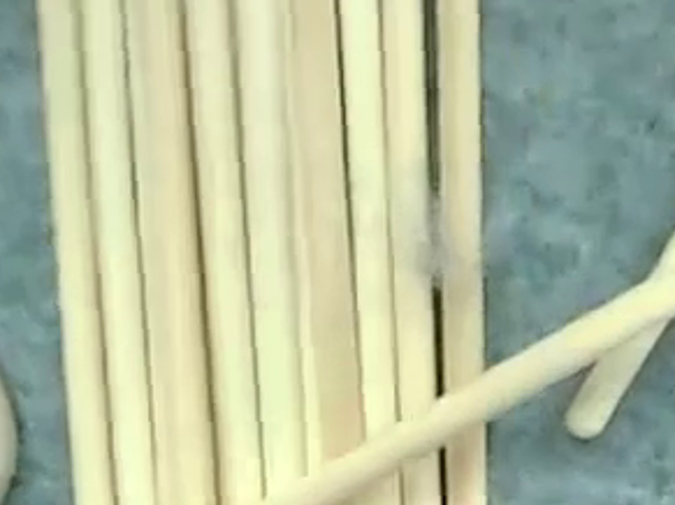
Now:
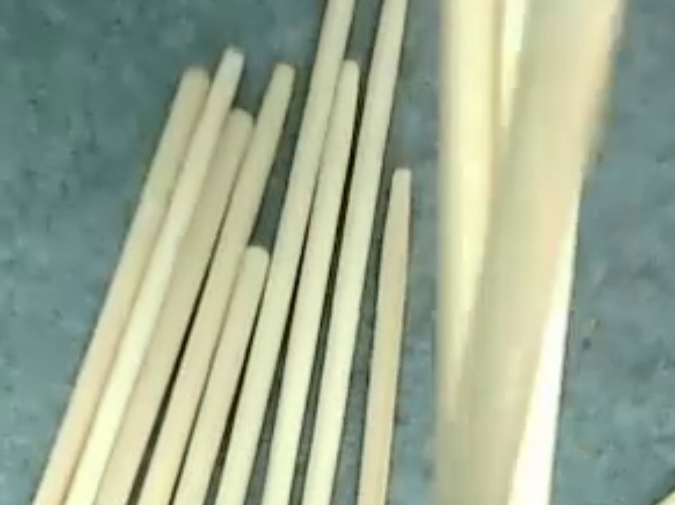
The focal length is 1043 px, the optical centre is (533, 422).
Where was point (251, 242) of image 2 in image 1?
out of view
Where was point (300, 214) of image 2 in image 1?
out of view
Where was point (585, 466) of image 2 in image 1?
out of view
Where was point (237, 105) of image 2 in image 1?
out of view
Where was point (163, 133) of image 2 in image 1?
out of view
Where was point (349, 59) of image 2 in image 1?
out of view
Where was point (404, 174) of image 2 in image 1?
out of view
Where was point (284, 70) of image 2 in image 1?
out of view
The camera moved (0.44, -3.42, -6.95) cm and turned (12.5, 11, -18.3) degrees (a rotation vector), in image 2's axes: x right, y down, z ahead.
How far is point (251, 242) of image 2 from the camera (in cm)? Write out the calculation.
Same point in image 1: out of view, so can't triangulate
Depth ≈ 21.5 cm
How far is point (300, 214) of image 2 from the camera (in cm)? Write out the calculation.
Same point in image 1: out of view, so can't triangulate
Depth ≈ 21.6 cm
